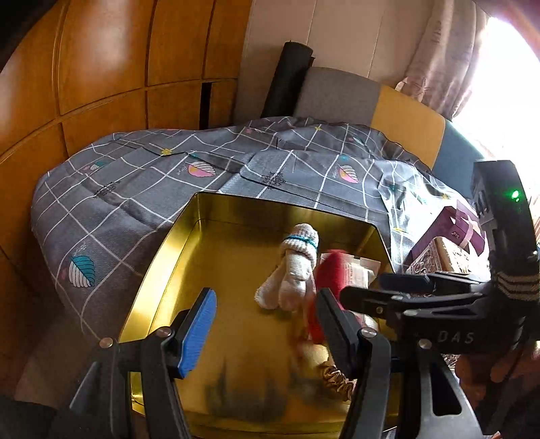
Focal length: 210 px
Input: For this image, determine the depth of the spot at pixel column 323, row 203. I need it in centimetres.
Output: 39.6 cm
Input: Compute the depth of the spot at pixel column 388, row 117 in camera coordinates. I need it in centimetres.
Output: 73.9 cm
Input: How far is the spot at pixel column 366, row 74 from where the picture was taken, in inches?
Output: 32.1 in
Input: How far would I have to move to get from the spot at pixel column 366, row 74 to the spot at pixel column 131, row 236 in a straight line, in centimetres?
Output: 133.3 cm
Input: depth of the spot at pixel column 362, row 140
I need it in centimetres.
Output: 68.8 cm
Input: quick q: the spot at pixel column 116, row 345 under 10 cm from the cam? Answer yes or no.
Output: Yes
